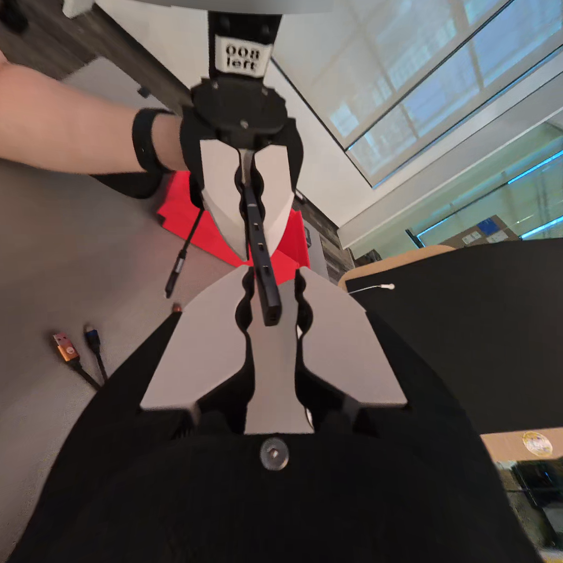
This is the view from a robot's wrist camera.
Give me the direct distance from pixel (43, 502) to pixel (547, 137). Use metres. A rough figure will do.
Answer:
About 4.1 meters
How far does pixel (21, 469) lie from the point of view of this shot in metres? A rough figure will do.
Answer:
About 0.2 meters
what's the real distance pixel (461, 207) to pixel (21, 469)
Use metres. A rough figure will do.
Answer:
About 4.9 meters
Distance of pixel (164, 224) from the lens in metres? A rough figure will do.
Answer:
About 0.4 meters
